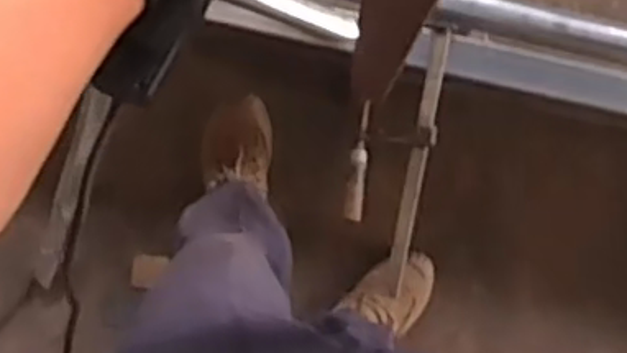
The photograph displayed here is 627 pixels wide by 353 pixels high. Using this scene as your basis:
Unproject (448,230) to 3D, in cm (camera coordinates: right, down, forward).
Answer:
(20.6, 8.2, 138.2)

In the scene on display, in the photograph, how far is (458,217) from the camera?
1380 millimetres

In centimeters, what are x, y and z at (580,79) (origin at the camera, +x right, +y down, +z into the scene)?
(32.9, -12.0, 111.0)

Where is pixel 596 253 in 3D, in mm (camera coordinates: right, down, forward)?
(431, 117, 1370)

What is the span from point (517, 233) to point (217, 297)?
0.740 metres

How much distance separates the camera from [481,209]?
1.379 m

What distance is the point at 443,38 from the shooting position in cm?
115.1

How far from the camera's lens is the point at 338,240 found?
1329mm

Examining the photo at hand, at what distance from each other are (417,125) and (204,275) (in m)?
0.429

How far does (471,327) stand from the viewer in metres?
1.369

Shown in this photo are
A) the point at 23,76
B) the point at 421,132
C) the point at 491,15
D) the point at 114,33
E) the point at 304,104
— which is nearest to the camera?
the point at 23,76

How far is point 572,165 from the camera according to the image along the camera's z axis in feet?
4.503

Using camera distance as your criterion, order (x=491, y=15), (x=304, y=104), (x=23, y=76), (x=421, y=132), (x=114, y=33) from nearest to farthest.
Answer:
(x=23, y=76), (x=114, y=33), (x=491, y=15), (x=421, y=132), (x=304, y=104)

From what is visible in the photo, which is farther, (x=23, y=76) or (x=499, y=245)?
(x=499, y=245)

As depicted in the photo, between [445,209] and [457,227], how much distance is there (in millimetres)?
32

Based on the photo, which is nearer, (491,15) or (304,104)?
(491,15)

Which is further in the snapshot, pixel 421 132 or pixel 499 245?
pixel 499 245

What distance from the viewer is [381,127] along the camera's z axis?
116.2cm

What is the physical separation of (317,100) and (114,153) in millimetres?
290

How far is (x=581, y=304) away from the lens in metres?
1.364

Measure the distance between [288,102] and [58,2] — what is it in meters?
0.980

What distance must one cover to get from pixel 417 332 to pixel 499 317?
12.6 centimetres

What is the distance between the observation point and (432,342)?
1370 mm
